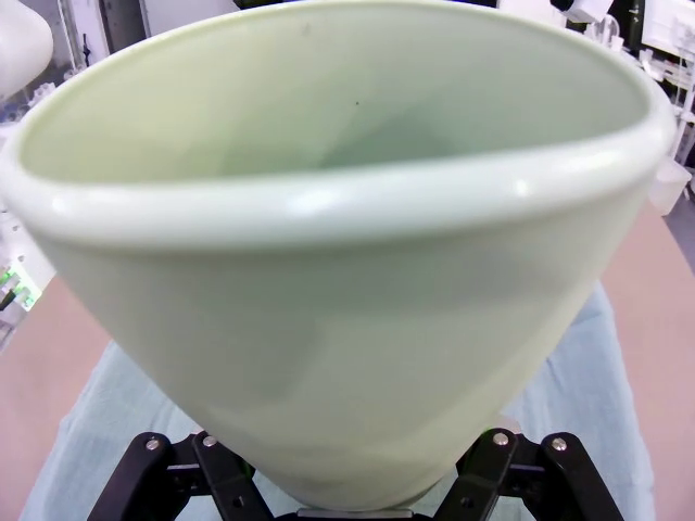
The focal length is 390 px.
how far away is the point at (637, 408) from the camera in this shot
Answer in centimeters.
It's roughly 18.4 cm from the lens.
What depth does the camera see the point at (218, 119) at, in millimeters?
105 mm, roughly.
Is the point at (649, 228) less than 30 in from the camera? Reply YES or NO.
YES
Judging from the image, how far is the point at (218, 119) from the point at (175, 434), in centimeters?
Approximately 16.6 cm.
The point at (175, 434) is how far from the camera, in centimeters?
18.6 cm, roughly.
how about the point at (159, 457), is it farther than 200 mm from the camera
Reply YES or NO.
NO
